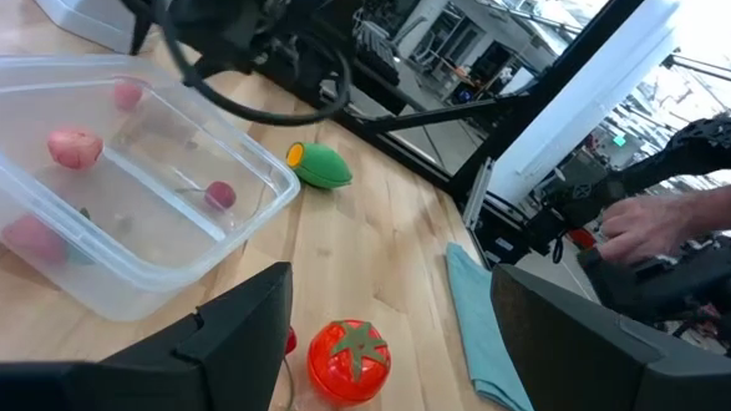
Work out whether point <457, 186> or point <163, 212> is the more distant one.
Answer:
point <457, 186>
please estimate depth for the tupperware near <118, 218>
(Unit: inches) Number only.
Answer:
11.1
Can you estimate how far point <457, 186> is from the tupperware near <118, 218> in inches? Number only.
Answer:
25.7
